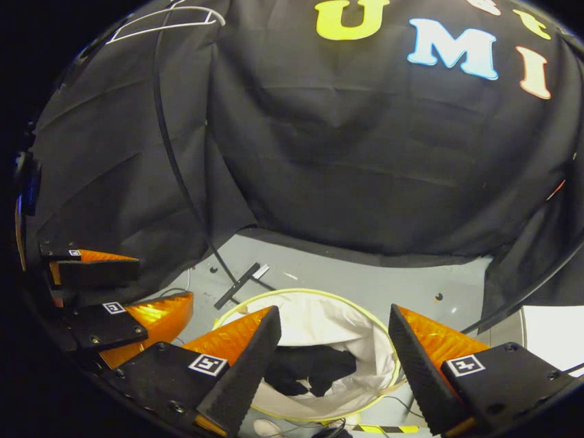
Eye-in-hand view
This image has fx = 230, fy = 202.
What distance is the spot at (245, 118) from the camera at? -> 0.835 meters
What distance is the spot at (351, 71) from the camera at? -> 0.587 meters
What distance is the spot at (233, 215) from the camera at? -> 1.110 meters
